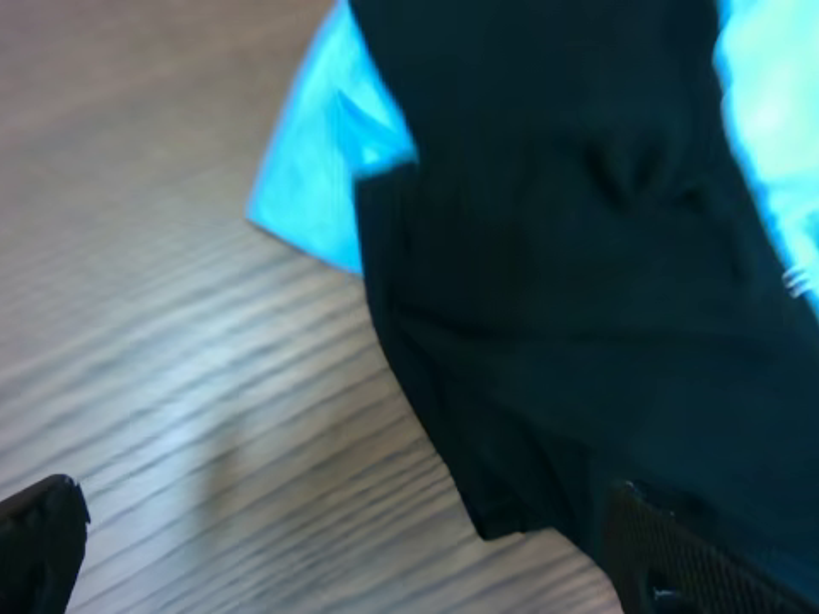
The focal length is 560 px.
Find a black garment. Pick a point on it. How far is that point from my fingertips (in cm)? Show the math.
Where the fingertips would meet: pixel (341, 507), depth ~ 9.5 cm
Black garment: pixel (611, 355), depth ~ 22.6 cm
Forward = object depth - fingertip depth = 22.6 - 9.5 = 13.1 cm
Right of the fingertips ~ 11.0 cm
Down from the fingertips ~ -1.4 cm
Straight-line distance = sqrt(forward**2 + right**2 + down**2) = sqrt(13.1**2 + 11.0**2 + (-1.4)**2) = 17.2 cm
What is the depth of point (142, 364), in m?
0.217
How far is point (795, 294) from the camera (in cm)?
23.5
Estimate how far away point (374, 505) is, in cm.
21.6
